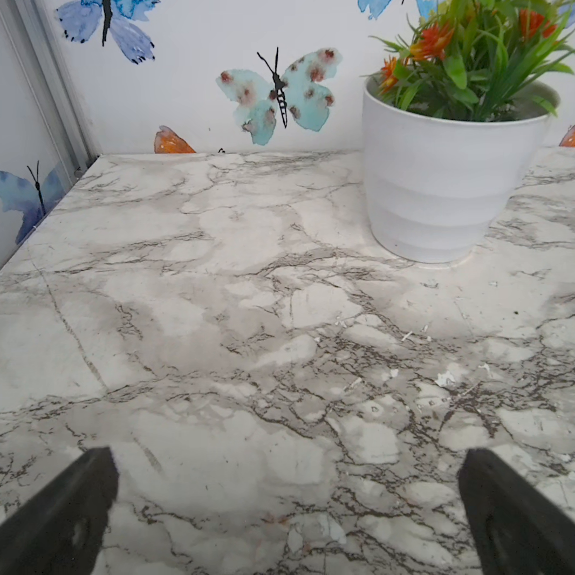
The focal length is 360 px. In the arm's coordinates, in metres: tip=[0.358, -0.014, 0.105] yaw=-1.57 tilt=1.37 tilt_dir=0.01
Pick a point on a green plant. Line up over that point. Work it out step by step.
Green plant: at (488, 43)
Where the gripper would land: below the picture
Offset right in the picture ≈ 0.113 m
Offset up in the picture ≈ 0.178 m
Picture right, in the arm's axes = (cos(yaw), sin(yaw)) = (cos(-1.57), sin(-1.57)) = (0.001, -1.000)
Picture up, in the arm's axes = (-sin(yaw), cos(yaw)) = (1.000, 0.001)
Move = offset right × picture right + offset up × picture up = 0.113 × (0.001, -1.000) + 0.178 × (1.000, 0.001) = (0.178, -0.113) m
Goal = tip + move = (0.358, -0.014) + (0.178, -0.113) = (0.536, -0.127) m
Distance to move = √(0.178² + (-0.113)²) = 0.211 m
Lined up to begin with (within 0.02 m)? 0.211 ≥ 0.02, so no
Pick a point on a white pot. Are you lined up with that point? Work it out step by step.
White pot: at (445, 171)
Where the gripper would land: below the picture
Offset right in the picture ≈ 0.104 m
Offset up in the picture ≈ 0.170 m
Picture right, in the arm's axes = (cos(yaw), sin(yaw)) = (cos(-1.57), sin(-1.57)) = (0.001, -1.000)
Picture up, in the arm's axes = (-sin(yaw), cos(yaw)) = (1.000, 0.001)
Move = offset right × picture right + offset up × picture up = 0.104 × (0.001, -1.000) + 0.170 × (1.000, 0.001) = (0.170, -0.104) m
Goal = tip + move = (0.358, -0.014) + (0.170, -0.104) = (0.528, -0.118) m
Distance to move = √(0.170² + (-0.104)²) = 0.199 m
Lined up (within 0.02 m)? 0.199 ≥ 0.02, so no
